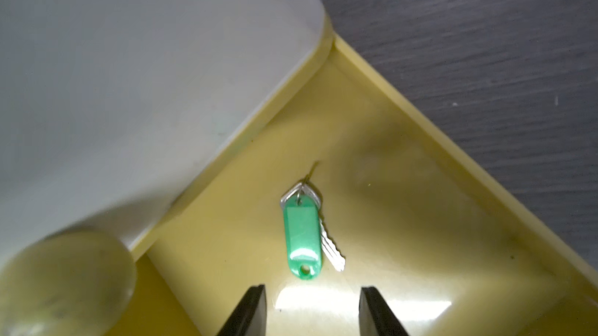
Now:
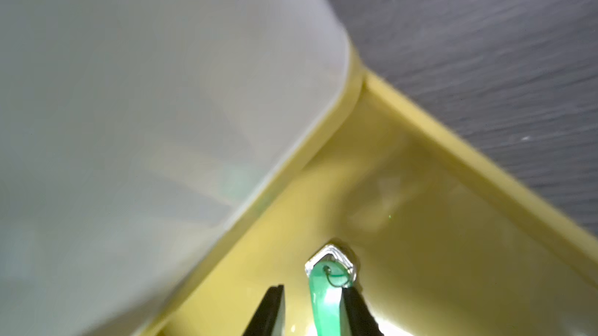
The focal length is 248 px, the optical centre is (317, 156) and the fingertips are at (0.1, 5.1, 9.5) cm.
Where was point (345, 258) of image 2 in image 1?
[313, 193]
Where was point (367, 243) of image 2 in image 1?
[331, 183]
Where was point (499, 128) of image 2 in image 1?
[437, 95]
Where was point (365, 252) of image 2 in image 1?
[329, 190]
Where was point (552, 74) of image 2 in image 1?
[478, 55]
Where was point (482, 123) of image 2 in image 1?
[425, 90]
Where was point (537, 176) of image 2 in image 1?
[459, 133]
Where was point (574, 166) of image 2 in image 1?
[484, 126]
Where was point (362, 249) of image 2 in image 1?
[326, 188]
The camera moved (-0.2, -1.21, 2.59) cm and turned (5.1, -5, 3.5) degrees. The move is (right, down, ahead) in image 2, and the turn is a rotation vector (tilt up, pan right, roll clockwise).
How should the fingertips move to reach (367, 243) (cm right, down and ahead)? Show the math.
Same point in image 1: (331, 183)
Lens distortion: small, but non-square pixels can throw off triangulation
Estimated depth ≈ 12.2 cm
Right of the camera ≈ 2.5 cm
Down from the camera ≈ 4.0 cm
Offset = (right, down, depth) − fingertips = (2.5, 4.0, 12.2) − (0.1, 5.1, 9.5) = (2.4, -1.1, 2.7) cm
Would the fingertips close on that exact spot? no
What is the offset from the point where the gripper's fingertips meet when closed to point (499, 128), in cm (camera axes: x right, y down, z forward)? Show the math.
Same point in image 1: (437, 95)
Lens distortion: small
Corrected for the turn = (437, 95) rotated by (-5.1, 5, -3.5) degrees = (459, 108)
Parallax in x = 459 − 499 = -40 px
Pixels from centre = 459 − 317 = 142 px
Depth = (focal length × move right − pixels from centre × move ahead) ÷ parallax = (248 × (-0.2) − 142 × 2.59) ÷ (-40) = (-49.6 − 367.78) ÷ (-40) = -417.38 ÷ (-40) = 10.4 cm
Right of the camera = (x − centre x) × depth ÷ focal length = (499 − 317) × 10.4 ÷ 248 = 7.6 cm
Down from the camera = (y − centre y) × depth ÷ focal length = (128 − 156) × 10.4 ÷ 248 = -1.2 cm
Offset = (right, down, depth) − fingertips = (7.6, -1.2, 10.4) − (0.1, 5.1, 9.5) = (7.5, -6.3, 0.9) cm
Would the fingertips close on that exact spot? no
